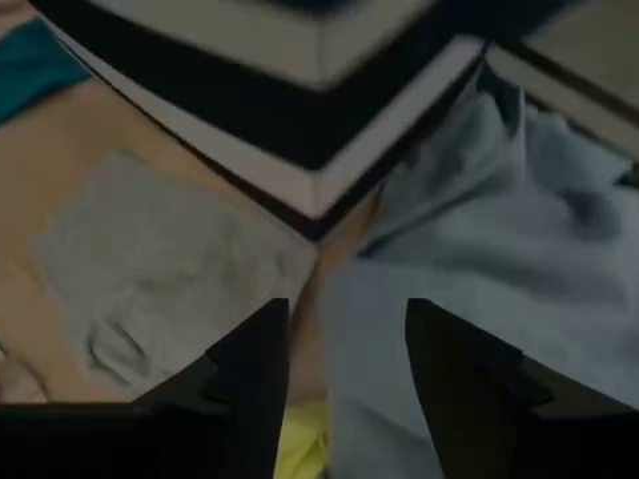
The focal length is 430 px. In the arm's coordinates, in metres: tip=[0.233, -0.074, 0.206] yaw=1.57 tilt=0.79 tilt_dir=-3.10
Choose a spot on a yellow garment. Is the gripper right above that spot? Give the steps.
Yellow garment: at (301, 450)
Spot straight below the gripper: (339, 375)
Error right in the picture ≈ -0.021 m
Error up in the picture ≈ -0.035 m
Picture right, in the arm's axes = (cos(yaw), sin(yaw)) = (cos(1.57), sin(1.57)) = (0.001, 1.000)
Picture up, in the arm's axes = (-sin(yaw), cos(yaw)) = (-1.000, 0.001)
Move = error right · picture right + error up · picture up = -0.021 · (0.001, 1.000) + (-0.035) · (-1.000, 0.001) = (0.035, -0.021) m
Goal = tip + move = (0.233, -0.074) + (0.035, -0.021) = (0.268, -0.095) m
Length of the move = √(0.035² + (-0.021)²) = 0.041 m
Lined up (within 0.02 m)? 0.041 ≥ 0.02, so no
